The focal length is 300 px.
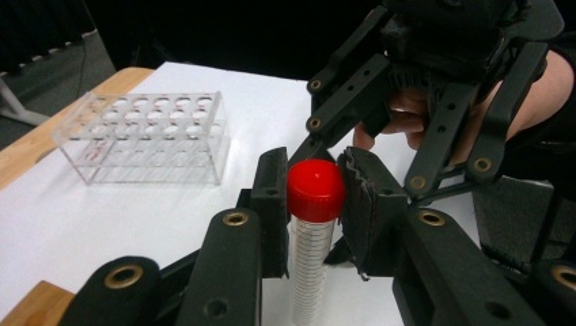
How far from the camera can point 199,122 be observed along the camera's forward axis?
0.30m

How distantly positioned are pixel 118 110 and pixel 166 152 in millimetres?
66

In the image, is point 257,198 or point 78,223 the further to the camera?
point 78,223

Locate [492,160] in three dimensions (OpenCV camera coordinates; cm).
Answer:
(7.5, -0.1, 10.8)

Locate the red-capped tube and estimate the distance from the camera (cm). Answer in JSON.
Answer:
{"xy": [313, 224], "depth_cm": 9.0}

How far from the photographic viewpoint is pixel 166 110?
0.31 m

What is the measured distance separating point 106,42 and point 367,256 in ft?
5.07

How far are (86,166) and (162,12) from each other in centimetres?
115.8

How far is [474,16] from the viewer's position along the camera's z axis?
116 millimetres

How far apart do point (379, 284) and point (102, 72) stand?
2063 millimetres

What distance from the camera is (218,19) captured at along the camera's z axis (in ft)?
3.57

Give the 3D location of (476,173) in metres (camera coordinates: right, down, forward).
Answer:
(0.070, 0.004, 0.110)

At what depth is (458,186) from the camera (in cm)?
11.4

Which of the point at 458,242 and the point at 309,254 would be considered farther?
the point at 309,254

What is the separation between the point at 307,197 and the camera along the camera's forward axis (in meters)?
0.09

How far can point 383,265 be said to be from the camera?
77mm

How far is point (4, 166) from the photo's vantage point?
1.262 feet

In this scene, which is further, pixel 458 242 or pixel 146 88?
pixel 146 88
